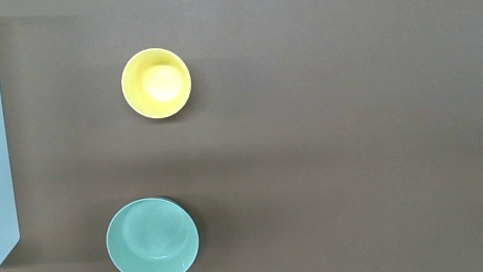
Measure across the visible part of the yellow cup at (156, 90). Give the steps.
Actual span ≈ 8.5 cm
Edges: (156, 48), (156, 117)
Apparent span = 117 − 48 = 69 px
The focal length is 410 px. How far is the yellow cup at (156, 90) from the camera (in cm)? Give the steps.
Depth = focal length × actual span ÷ apparent span = 410 × 8.5 ÷ 69 = 50.5 cm
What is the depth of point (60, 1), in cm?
50.4
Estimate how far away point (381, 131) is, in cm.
55.6
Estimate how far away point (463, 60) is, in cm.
53.9
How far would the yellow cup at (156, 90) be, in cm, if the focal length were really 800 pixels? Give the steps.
Depth = focal length × actual span ÷ apparent span = 800 × 8.5 ÷ 69 = 98.6 cm
